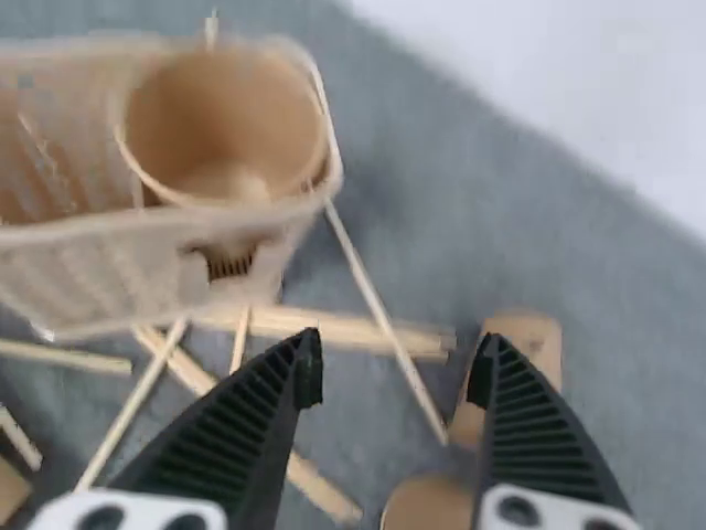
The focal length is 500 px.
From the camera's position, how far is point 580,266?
0.414 m

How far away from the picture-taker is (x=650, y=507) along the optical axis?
1.233 ft

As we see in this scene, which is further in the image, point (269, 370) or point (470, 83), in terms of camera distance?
point (470, 83)

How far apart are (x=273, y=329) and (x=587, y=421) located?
0.811 feet

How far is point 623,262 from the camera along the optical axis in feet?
1.404

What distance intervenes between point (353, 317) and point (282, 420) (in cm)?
24.1

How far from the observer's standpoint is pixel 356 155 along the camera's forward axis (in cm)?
38.9

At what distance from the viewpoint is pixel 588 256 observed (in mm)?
419

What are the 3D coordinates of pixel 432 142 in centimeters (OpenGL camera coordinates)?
(5.9, 10.2, -41.4)

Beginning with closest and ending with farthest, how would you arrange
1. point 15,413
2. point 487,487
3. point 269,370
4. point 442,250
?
point 487,487 < point 269,370 < point 15,413 < point 442,250

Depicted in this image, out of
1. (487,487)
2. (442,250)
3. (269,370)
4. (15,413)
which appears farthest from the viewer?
(442,250)

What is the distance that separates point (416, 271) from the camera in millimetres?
372

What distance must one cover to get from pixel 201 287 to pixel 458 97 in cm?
28.7

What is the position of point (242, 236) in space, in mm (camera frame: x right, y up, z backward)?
(-54, 13, -223)

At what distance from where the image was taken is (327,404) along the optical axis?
32.9 cm

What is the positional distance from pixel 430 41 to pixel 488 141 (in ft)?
0.346

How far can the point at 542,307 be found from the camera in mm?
394

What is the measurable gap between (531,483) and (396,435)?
0.870 feet

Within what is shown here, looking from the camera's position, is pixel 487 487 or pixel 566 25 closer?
pixel 487 487

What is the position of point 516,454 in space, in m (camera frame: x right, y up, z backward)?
(0.028, -0.034, -0.090)

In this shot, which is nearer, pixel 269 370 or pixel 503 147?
pixel 269 370

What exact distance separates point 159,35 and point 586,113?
36.2cm

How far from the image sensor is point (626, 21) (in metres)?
0.366
